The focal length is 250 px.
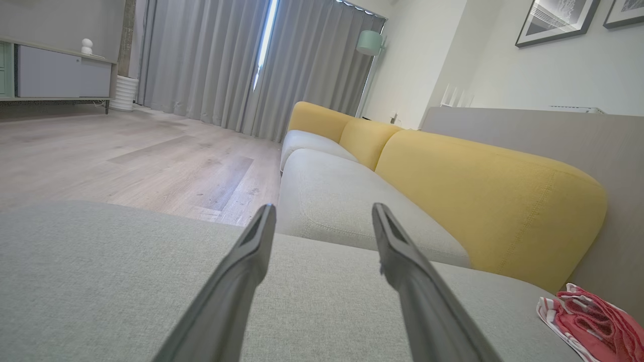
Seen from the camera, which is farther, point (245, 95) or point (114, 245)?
point (245, 95)

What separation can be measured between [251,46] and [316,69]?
2.929ft

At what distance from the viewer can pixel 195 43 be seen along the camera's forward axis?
10.096 feet

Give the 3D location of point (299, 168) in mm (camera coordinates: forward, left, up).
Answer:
(1117, 103, 106)

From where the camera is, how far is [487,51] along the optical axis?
1716 mm

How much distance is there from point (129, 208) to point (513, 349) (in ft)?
1.971

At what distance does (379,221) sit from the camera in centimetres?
9.8

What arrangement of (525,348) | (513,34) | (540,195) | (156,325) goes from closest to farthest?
(156,325)
(525,348)
(540,195)
(513,34)

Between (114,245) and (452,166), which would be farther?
(452,166)

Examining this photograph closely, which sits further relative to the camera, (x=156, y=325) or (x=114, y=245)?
(x=114, y=245)

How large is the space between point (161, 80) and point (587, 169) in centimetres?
404.6

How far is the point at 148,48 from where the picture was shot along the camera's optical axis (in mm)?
2998

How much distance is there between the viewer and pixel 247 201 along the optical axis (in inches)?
55.84

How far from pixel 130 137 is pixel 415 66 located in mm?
2420

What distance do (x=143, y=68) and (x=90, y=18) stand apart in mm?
963

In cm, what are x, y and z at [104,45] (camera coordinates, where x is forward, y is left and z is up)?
(235.7, 219.0, 147.8)

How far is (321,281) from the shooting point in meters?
0.328

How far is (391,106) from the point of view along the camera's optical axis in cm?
245.7

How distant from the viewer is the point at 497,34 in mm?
1649

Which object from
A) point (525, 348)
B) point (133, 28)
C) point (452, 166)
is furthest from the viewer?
point (133, 28)

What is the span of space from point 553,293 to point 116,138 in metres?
2.528

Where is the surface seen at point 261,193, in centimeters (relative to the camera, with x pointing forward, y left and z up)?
(158.9, 38.7, -0.9)

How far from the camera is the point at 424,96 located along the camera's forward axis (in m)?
1.896
